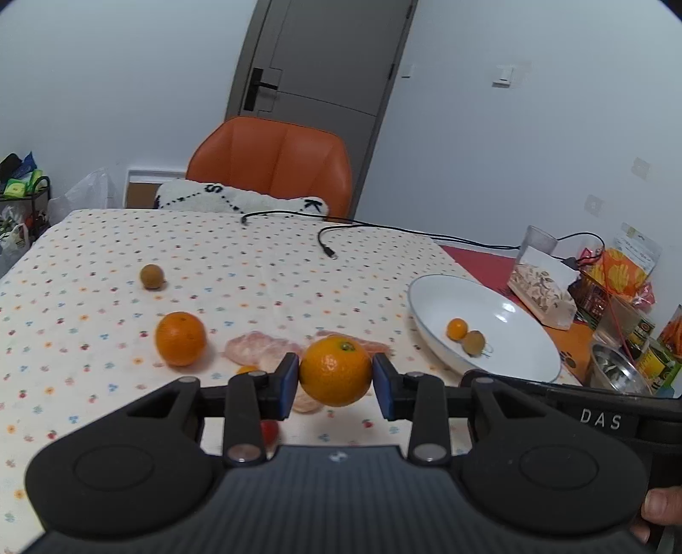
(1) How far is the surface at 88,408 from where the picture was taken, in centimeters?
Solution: Approximately 15.4 cm
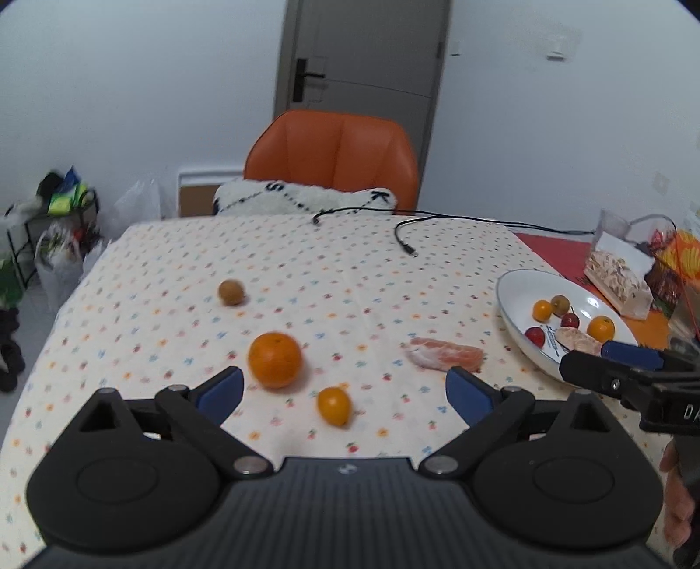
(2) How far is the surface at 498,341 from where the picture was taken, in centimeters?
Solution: Approximately 31.4 cm
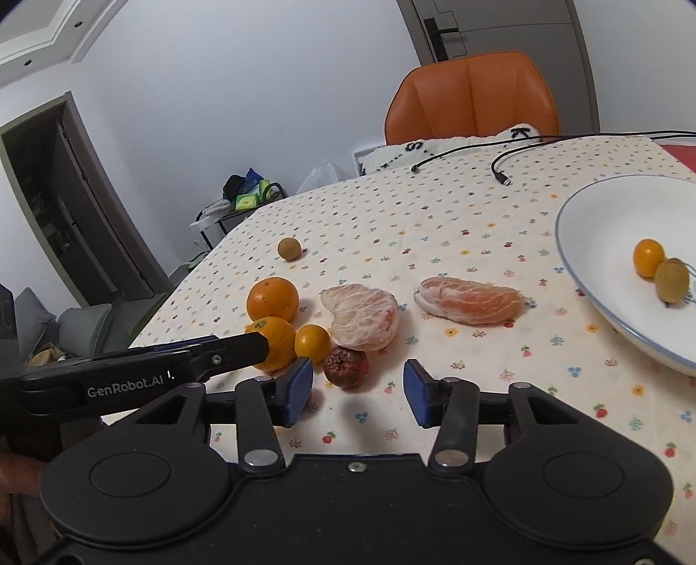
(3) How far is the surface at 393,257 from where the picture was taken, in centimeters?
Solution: Approximately 28.7 cm
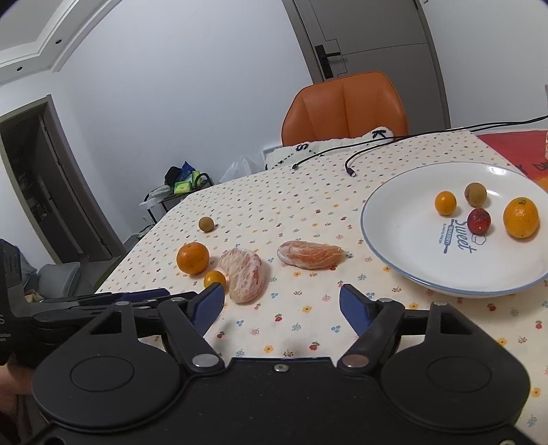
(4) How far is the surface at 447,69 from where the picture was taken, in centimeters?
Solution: Approximately 111.2 cm
